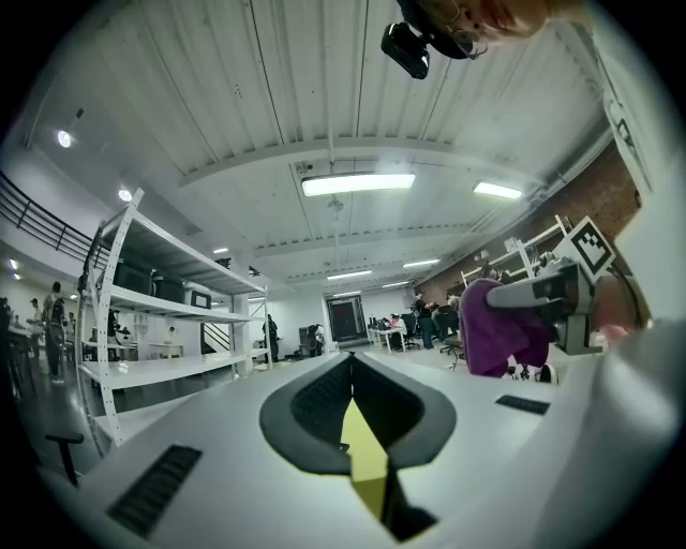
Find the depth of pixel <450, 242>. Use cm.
426.8 centimeters
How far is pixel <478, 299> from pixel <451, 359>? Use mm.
3926 millimeters
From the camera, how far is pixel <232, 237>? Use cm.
227.8 centimeters
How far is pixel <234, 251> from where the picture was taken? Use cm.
240.3 centimeters
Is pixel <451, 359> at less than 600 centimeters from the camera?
Yes
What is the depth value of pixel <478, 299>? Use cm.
18.0 centimeters
